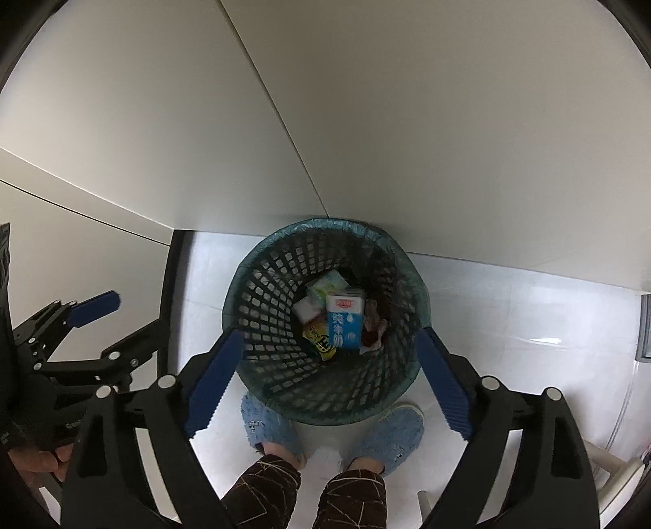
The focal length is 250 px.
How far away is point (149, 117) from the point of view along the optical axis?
0.126m

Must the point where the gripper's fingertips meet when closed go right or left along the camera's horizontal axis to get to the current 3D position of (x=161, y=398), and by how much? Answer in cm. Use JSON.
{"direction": "left", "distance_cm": 5.3}

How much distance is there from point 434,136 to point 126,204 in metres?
0.492

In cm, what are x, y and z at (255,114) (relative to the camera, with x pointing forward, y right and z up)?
(13.5, -4.9, 9.7)

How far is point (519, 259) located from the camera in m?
0.344

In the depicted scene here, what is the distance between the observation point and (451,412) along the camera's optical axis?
72 mm

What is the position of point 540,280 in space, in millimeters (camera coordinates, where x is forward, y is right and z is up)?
(428, 482, -34)

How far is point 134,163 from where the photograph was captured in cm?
19.8

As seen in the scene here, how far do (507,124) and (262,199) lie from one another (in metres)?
0.265

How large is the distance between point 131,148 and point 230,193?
0.137m

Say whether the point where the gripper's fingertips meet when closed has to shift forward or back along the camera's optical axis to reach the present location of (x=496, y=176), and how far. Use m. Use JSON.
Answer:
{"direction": "forward", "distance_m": 0.024}

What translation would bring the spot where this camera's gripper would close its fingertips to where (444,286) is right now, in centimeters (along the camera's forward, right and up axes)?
(32.8, 22.0, -0.5)

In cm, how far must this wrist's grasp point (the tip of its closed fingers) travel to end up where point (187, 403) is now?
8.3

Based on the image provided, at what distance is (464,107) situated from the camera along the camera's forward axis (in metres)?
0.100

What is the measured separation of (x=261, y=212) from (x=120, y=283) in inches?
16.41

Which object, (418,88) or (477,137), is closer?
(418,88)

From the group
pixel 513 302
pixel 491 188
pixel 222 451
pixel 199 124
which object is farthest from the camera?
pixel 222 451

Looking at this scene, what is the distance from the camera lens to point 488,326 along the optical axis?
43.0 cm

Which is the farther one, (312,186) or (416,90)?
(312,186)

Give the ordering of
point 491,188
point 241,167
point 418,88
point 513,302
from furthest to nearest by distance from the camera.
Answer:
point 513,302 → point 241,167 → point 491,188 → point 418,88

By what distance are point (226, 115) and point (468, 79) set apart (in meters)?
0.146

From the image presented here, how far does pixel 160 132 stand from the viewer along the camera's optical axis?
0.486 ft

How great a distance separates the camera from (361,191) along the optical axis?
230mm

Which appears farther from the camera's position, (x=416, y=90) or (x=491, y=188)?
(x=491, y=188)

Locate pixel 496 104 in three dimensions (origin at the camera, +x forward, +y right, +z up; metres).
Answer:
(0.088, 0.085, 0.083)

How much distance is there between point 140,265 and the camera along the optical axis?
0.486m

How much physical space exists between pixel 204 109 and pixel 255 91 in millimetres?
43
